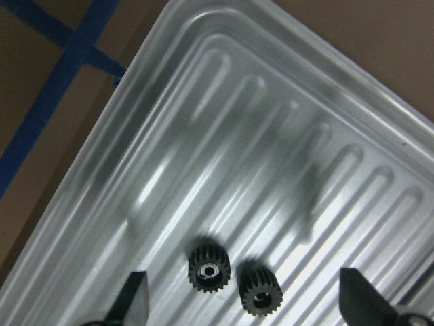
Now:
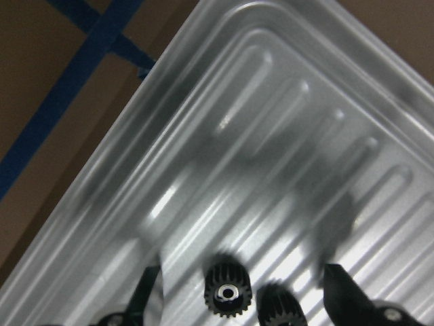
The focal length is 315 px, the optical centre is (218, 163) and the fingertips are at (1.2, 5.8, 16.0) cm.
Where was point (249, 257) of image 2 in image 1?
[227, 238]
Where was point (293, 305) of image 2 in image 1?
[269, 276]
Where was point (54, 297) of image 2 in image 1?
[53, 289]
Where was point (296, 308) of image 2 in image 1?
[271, 279]
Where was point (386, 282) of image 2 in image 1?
[350, 250]
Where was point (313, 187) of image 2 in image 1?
[278, 170]
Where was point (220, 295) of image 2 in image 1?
[203, 273]
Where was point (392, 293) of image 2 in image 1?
[356, 259]
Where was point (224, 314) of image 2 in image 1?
[207, 289]
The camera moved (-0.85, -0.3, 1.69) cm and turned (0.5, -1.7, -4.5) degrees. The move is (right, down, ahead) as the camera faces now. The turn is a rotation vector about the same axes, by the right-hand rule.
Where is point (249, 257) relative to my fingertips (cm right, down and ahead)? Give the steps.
Same point in image 1: (227, 238)
Lens distortion: small
Without the rotation = (227, 238) rotated by (-0.5, 1.7, 4.5) degrees = (230, 242)
Disparity in x = 230 − 249 = -19 px
Pixels from centre = 230 − 218 = 12 px
Depth = (focal length × move right − pixels from centre × move ahead) / disparity = (315 × (-0.85) − 12 × 1.69) / (-19) = (-267.75 − 20.28) / (-19) = -288.03 / (-19) = 15.2 cm
Right of the camera = (x − centre x) × depth / focal length = (249 − 218) × 15.2 / 315 = 1.5 cm
Down from the camera = (y − centre y) × depth / focal length = (257 − 163) × 15.2 / 315 = 4.5 cm
Offset = (right, down, depth) − fingertips = (1.5, 4.5, 15.2) − (1.2, 5.8, 16.0) = (0.3, -1.3, -0.8) cm
Between the fingers? maybe
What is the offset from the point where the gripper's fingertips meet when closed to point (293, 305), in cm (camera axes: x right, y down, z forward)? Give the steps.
Same point in image 1: (269, 276)
Lens distortion: small
Without the rotation = (269, 276) rotated by (-0.5, 1.7, 4.5) degrees = (270, 284)
Disparity in x = 270 − 293 = -23 px
Pixels from centre = 270 − 218 = 52 px
Depth = (focal length × move right − pixels from centre × move ahead) / disparity = (315 × (-0.85) − 52 × 1.69) / (-23) = (-267.75 − 87.88) / (-23) = -355.63 / (-23) = 15.5 cm
Right of the camera = (x − centre x) × depth / focal length = (293 − 218) × 15.5 / 315 = 3.7 cm
Down from the camera = (y − centre y) × depth / focal length = (305 − 163) × 15.5 / 315 = 7.0 cm
Offset = (right, down, depth) − fingertips = (3.7, 7.0, 15.5) − (1.2, 5.8, 16.0) = (2.5, 1.2, -0.5) cm
Between the fingers? maybe
